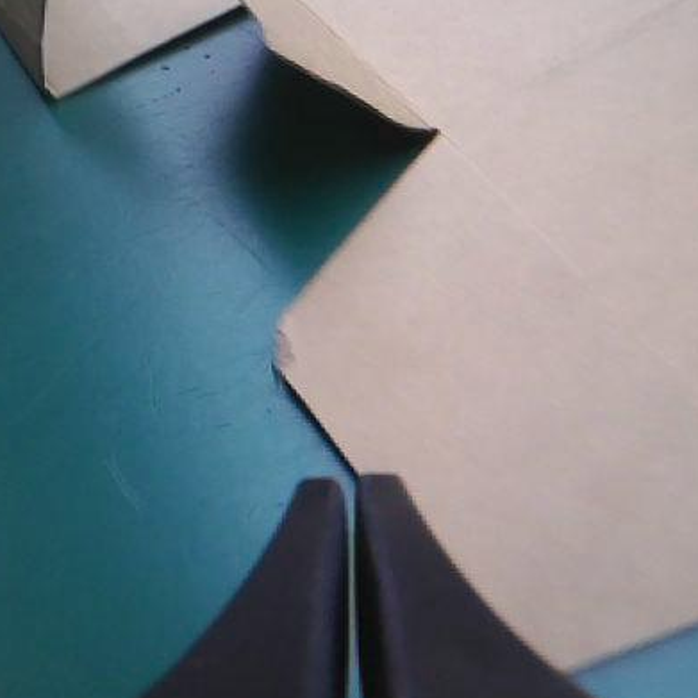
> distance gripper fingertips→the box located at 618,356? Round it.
0.18 meters.
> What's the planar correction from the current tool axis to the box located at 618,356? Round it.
Right: 0.08 meters, down: 0.04 meters.
